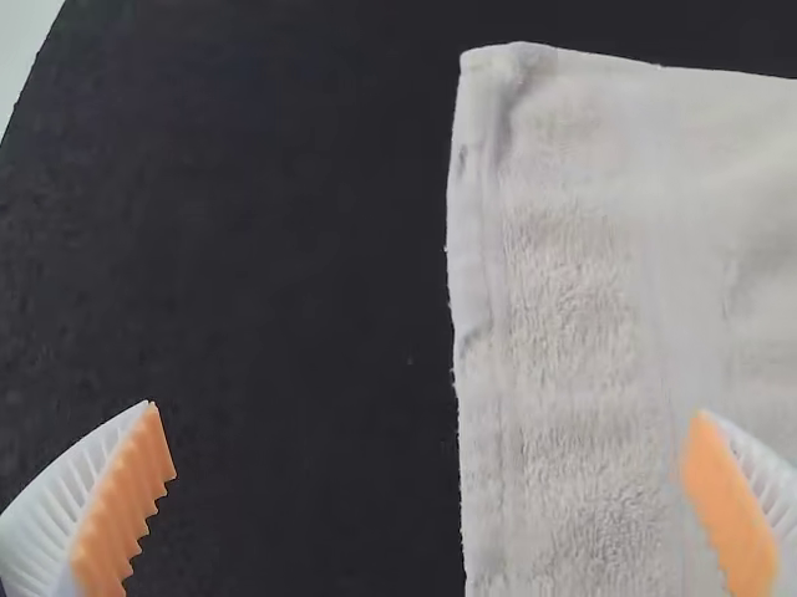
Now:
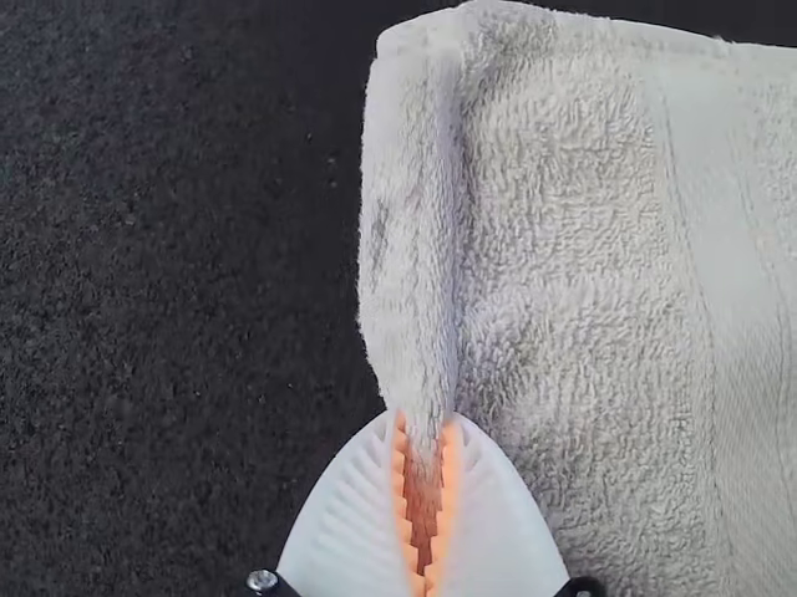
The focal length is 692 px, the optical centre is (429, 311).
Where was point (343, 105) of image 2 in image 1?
[440, 80]
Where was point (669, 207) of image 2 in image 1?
[612, 146]
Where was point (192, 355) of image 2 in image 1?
[355, 192]
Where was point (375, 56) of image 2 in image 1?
[458, 56]
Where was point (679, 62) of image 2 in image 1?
[631, 72]
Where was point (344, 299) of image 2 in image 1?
[439, 172]
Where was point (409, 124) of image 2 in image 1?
[476, 93]
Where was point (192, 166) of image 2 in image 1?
[354, 102]
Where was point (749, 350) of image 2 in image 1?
[650, 218]
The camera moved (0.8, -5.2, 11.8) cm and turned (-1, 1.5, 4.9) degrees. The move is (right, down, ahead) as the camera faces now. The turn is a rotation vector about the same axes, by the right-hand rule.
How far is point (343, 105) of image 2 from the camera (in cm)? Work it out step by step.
Match in image 1: (440, 80)
Lens distortion: too large to triangulate
Depth ≈ 14.3 cm
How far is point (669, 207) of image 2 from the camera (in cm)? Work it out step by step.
Match in image 1: (612, 146)
Lens distortion: too large to triangulate
Depth ≈ 13.6 cm
